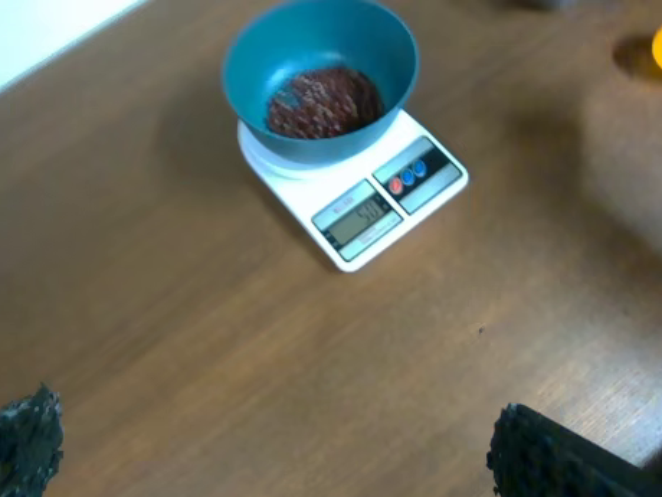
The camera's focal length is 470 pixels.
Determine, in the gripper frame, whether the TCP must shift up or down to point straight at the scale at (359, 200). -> Down.
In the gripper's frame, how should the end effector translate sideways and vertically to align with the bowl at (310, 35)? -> Right by 1.0 inches / up by 2.7 inches.
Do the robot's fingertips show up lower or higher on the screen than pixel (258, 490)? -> Higher.
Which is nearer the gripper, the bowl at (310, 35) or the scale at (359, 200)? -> The scale.
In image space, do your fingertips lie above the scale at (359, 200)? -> No.
